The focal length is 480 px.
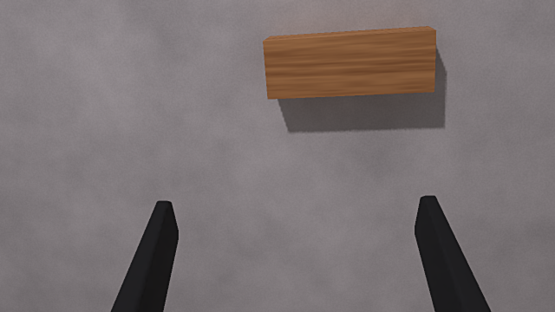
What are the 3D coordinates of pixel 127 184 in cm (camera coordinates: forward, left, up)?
(29.0, 9.0, -1.7)

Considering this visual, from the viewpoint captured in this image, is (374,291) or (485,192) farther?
(374,291)

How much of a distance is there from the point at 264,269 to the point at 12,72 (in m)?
0.186

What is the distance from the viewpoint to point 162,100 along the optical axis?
270 mm

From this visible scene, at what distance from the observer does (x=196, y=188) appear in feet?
0.935

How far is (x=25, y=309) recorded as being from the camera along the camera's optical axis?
1.097 ft

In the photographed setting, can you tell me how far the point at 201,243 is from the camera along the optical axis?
29.7 cm

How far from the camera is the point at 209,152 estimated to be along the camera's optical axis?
0.276 meters

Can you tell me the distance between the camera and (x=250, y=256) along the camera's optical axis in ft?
0.970

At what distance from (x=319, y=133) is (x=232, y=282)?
112 millimetres

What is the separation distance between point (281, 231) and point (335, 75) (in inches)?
4.10

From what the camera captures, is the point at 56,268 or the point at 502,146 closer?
the point at 502,146

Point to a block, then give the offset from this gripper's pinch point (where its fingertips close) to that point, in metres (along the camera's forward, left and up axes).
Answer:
(350, 62), offset (0.072, -0.029, 0.062)

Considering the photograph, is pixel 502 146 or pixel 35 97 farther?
pixel 35 97

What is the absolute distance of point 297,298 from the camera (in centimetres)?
30.1

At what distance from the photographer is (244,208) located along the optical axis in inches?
11.23

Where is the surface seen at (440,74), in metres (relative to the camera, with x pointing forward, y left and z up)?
(0.245, -0.082, 0.041)

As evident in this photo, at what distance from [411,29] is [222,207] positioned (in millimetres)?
144
